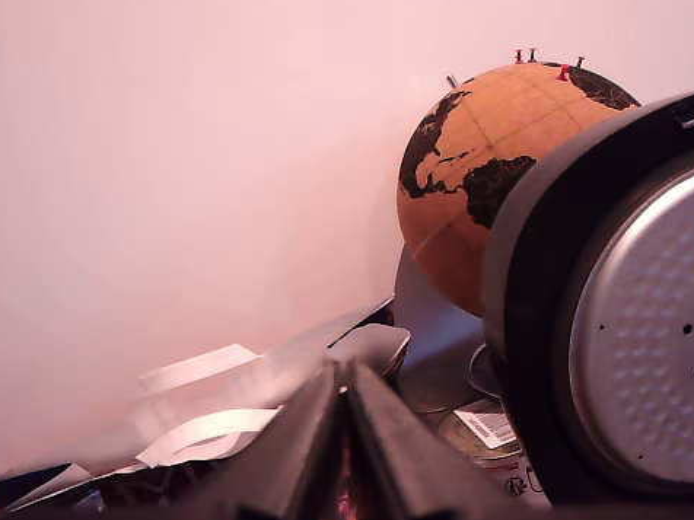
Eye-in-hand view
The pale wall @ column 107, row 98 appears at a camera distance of 35.0 centimeters.
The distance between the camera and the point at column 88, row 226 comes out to 35.8 centimeters.
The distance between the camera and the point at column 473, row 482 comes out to 8.5 centimeters.
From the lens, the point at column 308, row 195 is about 37.7 centimeters away.
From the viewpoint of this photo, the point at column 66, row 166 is 35.1 centimeters away.
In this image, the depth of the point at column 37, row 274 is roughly 35.7 centimeters.
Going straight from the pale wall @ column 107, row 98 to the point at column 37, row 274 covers 10.4 centimeters.
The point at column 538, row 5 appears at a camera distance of 38.3 centimeters.
